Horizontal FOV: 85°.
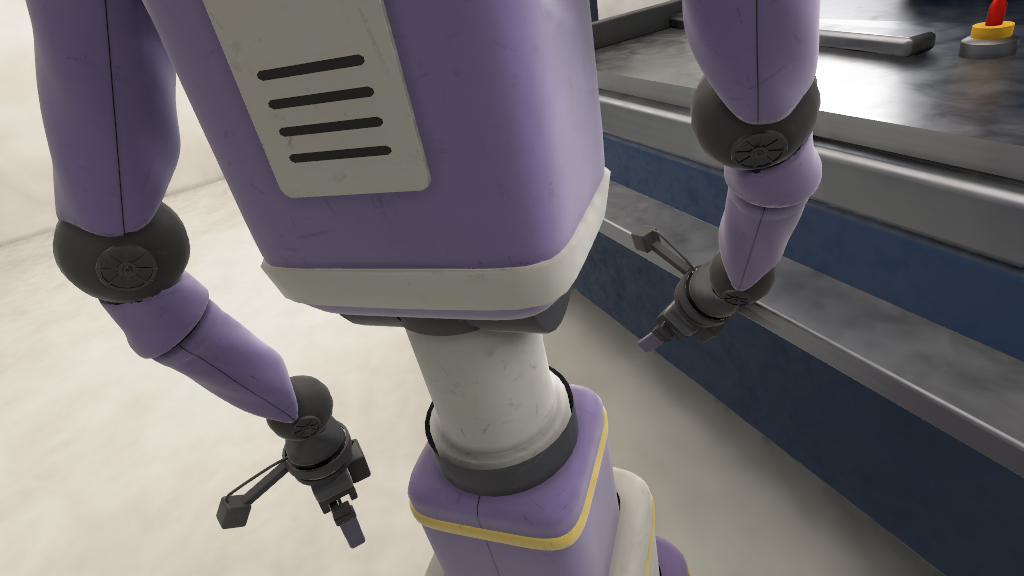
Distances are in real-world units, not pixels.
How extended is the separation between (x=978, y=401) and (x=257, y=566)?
1.454 meters

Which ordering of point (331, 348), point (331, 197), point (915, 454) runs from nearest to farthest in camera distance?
point (331, 197) → point (915, 454) → point (331, 348)

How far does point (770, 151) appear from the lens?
14.67 inches

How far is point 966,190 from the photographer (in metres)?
0.610

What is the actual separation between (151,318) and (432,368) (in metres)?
0.221

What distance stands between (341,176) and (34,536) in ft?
6.355

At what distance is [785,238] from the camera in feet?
1.579

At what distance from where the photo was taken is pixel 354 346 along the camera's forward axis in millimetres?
2074

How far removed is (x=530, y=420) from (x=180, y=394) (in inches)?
79.60

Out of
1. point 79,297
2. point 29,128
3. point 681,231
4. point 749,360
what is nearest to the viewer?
point 681,231

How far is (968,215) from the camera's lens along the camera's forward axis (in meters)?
0.615

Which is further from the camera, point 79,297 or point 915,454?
point 79,297

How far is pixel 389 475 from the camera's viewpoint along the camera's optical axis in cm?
152.3

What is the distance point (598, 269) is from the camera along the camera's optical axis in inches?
62.17

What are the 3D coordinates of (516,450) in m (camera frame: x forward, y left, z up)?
(0.409, -0.003, -0.118)

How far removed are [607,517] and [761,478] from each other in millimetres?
985

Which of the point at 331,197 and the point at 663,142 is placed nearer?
the point at 331,197

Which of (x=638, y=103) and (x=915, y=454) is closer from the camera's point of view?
(x=915, y=454)

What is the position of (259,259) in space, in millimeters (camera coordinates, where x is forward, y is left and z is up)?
(2895, 1297, 146)

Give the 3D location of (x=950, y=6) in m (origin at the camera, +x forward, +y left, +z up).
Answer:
(1.294, -1.007, 0.646)

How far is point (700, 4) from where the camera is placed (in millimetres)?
304

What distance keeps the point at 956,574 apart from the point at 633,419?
761 millimetres

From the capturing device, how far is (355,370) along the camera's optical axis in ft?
6.394
